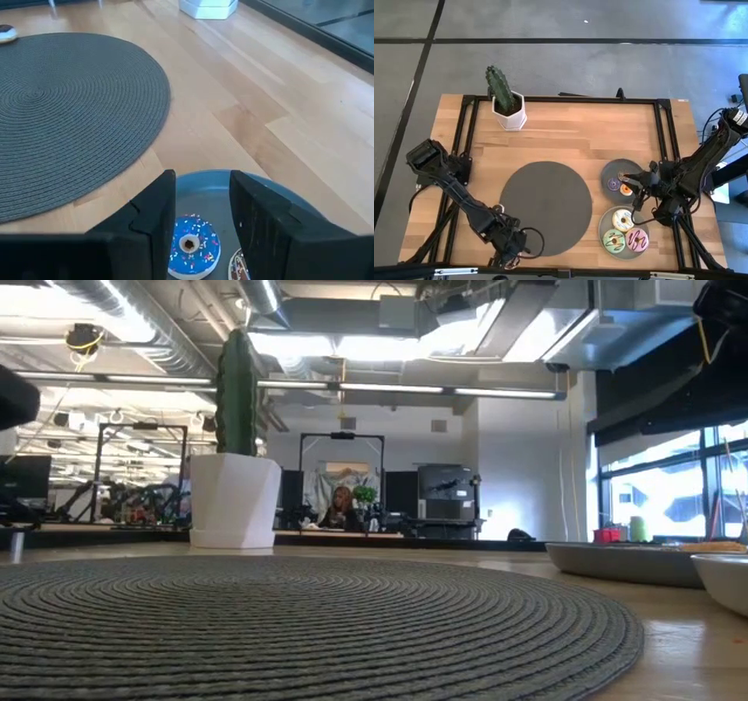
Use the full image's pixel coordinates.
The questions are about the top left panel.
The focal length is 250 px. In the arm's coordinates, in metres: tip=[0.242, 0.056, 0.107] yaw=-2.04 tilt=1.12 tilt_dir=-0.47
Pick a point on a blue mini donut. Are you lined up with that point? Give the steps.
Blue mini donut: pixel (190, 248)
Spot straight below the gripper: (200, 263)
Error right in the image ≈ -0.007 m
Error up in the image ≈ 0.011 m
Image right, in the arm's axes = (cos(yaw), sin(yaw)) = (cos(-2.04), sin(-2.04)) = (-0.452, -0.892)
Image up, in the arm's axes = (-sin(yaw), cos(yaw)) = (0.892, -0.452)
Move = error right × image right + error up × image up = -0.007 × (-0.452, -0.892) + 0.011 × (0.892, -0.452) = (0.013, 0.001) m
Goal = tip + move = (0.242, 0.056) + (0.013, 0.001) = (0.255, 0.057) m
Length of the move = √(0.013² + 0.001²) = 0.013 m
Lined up (within 0.02 m)? 0.013 < 0.02, so yes
